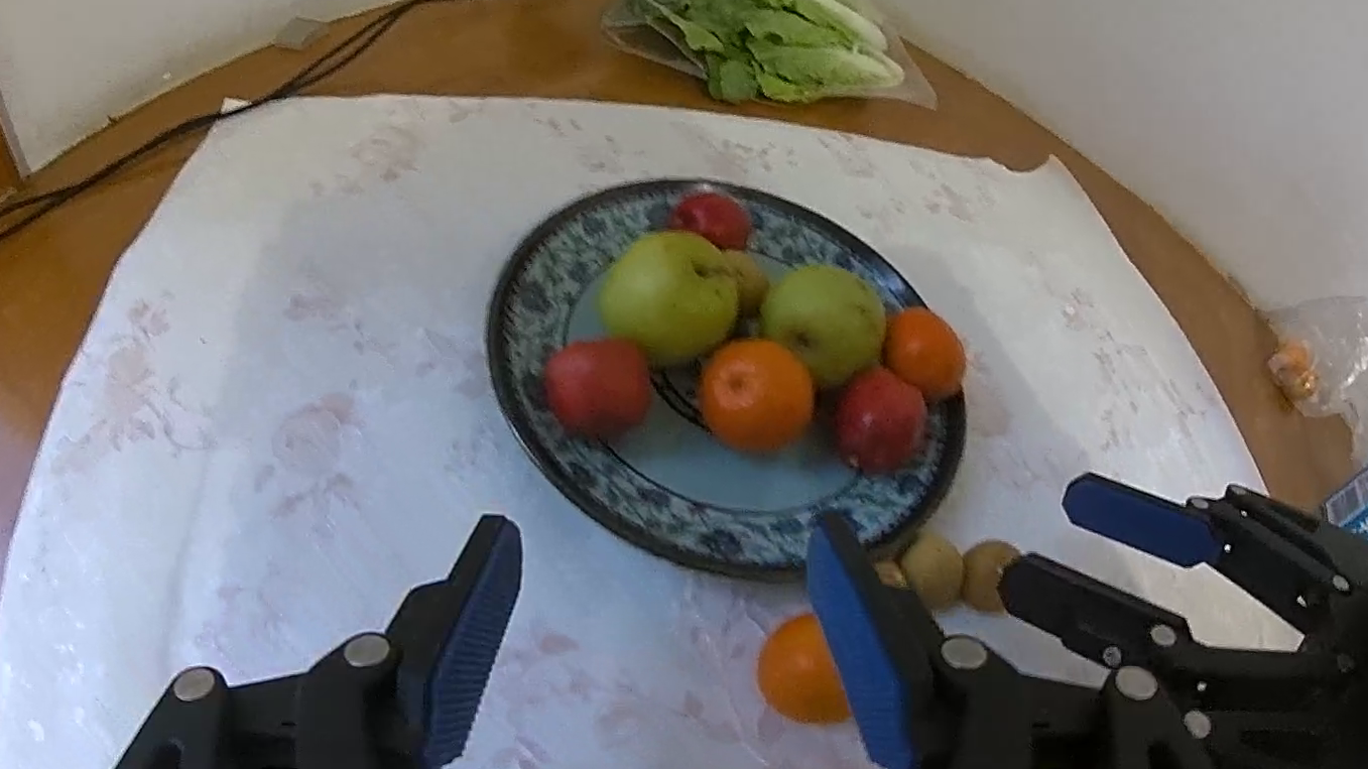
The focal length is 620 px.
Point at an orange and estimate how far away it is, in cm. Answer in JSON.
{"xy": [755, 394], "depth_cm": 18.0}
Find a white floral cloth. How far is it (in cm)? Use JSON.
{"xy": [279, 439], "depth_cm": 17.2}
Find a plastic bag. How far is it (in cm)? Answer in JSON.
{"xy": [755, 21], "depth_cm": 35.6}
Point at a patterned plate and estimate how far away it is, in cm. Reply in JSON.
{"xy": [688, 499], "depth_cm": 18.5}
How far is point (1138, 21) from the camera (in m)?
0.383
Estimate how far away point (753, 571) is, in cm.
16.0
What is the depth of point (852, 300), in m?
0.196
